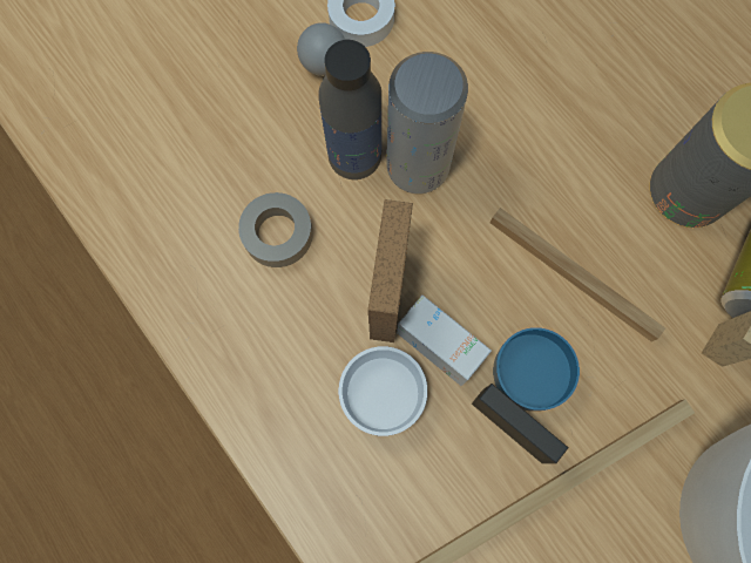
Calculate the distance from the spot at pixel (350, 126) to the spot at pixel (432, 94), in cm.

7cm

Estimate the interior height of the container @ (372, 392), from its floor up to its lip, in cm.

2cm

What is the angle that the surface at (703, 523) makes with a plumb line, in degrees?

8°

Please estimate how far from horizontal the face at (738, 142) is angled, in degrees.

1°

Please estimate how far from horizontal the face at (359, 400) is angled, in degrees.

0°

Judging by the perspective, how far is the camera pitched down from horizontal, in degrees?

76°

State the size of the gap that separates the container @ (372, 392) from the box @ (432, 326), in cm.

1cm

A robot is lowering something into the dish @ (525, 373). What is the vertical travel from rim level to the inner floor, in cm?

2cm

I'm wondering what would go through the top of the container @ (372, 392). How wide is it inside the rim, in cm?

6cm

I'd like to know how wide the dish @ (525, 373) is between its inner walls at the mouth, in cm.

6cm

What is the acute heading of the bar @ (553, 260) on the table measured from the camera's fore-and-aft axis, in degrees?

50°

